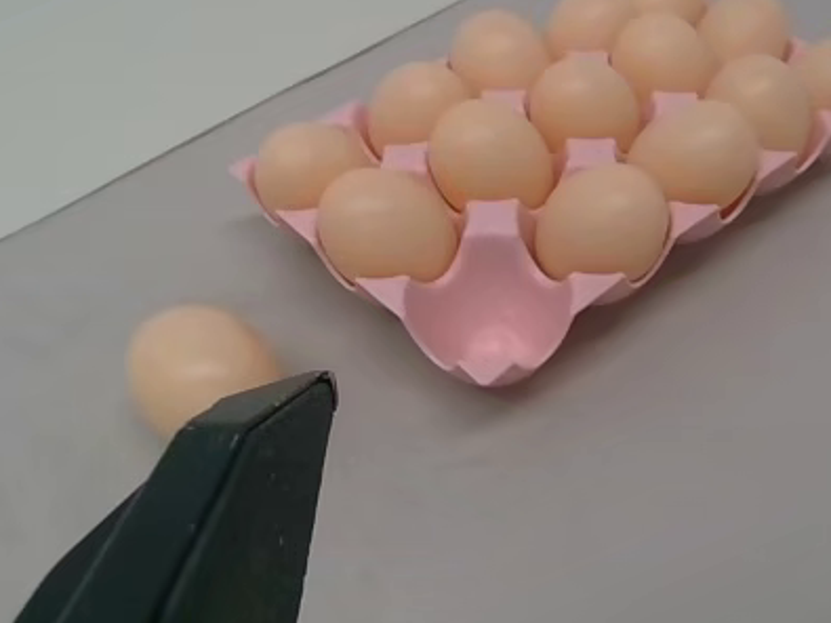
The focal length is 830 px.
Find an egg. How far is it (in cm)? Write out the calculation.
Pixel: (194, 356)
Edge pixels: (131, 391), (250, 329)
Size in pixels = √((250 - 131)² + (391 - 329)²) = 134 px
Real size ≈ 3.7 cm
Depth = focal length · real size / size in pixels = 830 · 3.7 / 134 = 22.9 cm
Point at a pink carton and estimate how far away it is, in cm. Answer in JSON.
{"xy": [493, 318], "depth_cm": 25.5}
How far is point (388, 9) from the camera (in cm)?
40.9
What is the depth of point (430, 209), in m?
0.253
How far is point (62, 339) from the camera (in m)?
0.260
